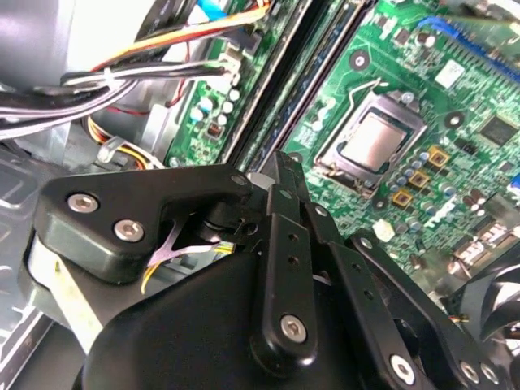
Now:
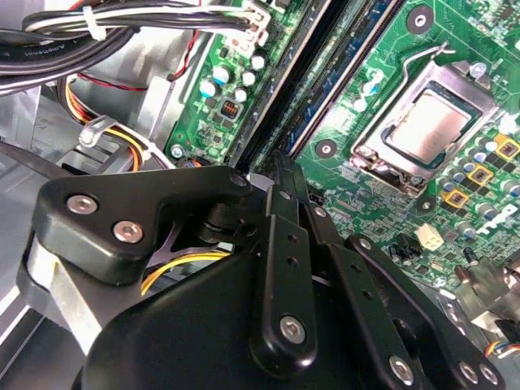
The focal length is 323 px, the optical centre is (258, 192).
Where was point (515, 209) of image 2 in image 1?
[453, 206]
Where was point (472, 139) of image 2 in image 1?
[410, 150]
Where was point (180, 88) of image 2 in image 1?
[176, 112]
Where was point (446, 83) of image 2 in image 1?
[384, 108]
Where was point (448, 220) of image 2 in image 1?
[400, 216]
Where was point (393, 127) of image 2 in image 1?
[345, 142]
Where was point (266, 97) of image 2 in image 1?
[241, 121]
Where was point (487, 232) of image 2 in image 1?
[433, 226]
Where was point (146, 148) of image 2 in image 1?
[149, 161]
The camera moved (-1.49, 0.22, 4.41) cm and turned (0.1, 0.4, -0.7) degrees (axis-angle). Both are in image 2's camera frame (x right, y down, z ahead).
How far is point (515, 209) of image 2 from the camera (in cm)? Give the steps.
Match in image 1: (453, 206)
Lens distortion: small
With the camera's turn undone = (453, 206) rotated by (-0.1, -0.4, 0.7) degrees = (450, 209)
Parallax in x = 450 − 515 = -65 px
Pixels from centre = 450 − 258 = 192 px
Depth = (focal length × move right − pixels from centre × move ahead) / parallax = (323 × (-1.49) − 192 × 4.41) / (-65) = (-481.27 − 846.72) / (-65) = -1327.99 / (-65) = 20.4 cm
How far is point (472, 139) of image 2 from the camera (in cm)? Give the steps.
Match in image 1: (410, 150)
Lens distortion: small
With the camera's turn undone = (410, 150) rotated by (-0.1, -0.4, 0.7) degrees = (408, 153)
Parallax in x = 408 − 472 = -64 px
Pixels from centre = 408 − 258 = 150 px
Depth = (focal length × move right − pixels from centre × move ahead) / parallax = (323 × (-1.49) − 150 × 4.41) / (-64) = (-481.27 − 661.5) / (-64) = -1142.77 / (-64) = 17.9 cm
